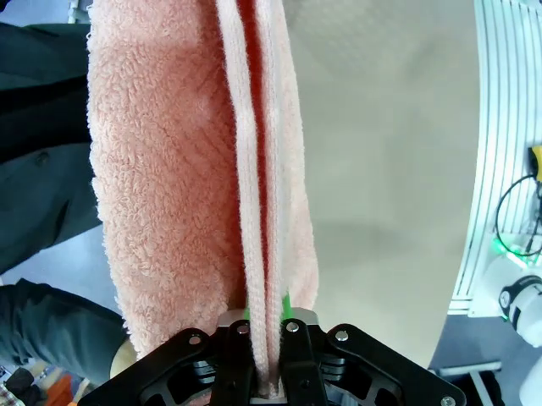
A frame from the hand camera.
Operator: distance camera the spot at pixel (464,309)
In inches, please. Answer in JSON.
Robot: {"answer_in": 26.7}
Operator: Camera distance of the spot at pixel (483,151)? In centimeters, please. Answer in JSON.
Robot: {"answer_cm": 57.1}
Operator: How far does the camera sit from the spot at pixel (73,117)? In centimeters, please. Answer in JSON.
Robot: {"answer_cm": 37.3}
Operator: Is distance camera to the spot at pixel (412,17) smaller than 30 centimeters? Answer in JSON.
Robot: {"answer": false}
